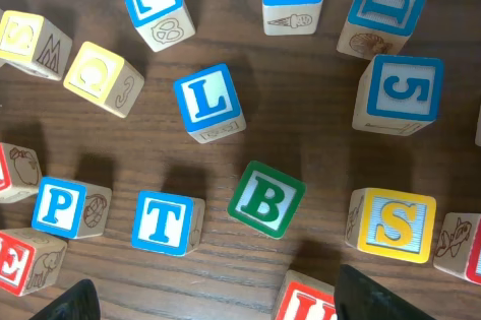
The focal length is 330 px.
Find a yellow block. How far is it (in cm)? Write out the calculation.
Position in the image: (95, 70)
Endpoints: (82, 96), (105, 49)
Apparent span = √((105 - 82)² + (96 - 49)²) = 52 px
Real span ≈ 2.9 cm
Depth = focal length · real span / apparent span = 330 · 2.9 / 52 = 18.4 cm
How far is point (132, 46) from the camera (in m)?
0.22
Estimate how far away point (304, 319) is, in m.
0.15
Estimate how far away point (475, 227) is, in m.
0.14
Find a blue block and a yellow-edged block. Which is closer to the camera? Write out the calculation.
Blue block: at (161, 232), depth ≈ 17.0 cm
Yellow-edged block: at (391, 217), depth ≈ 14.9 cm
Comparison: 14.9 < 17.0
Closer to the camera: yellow-edged block
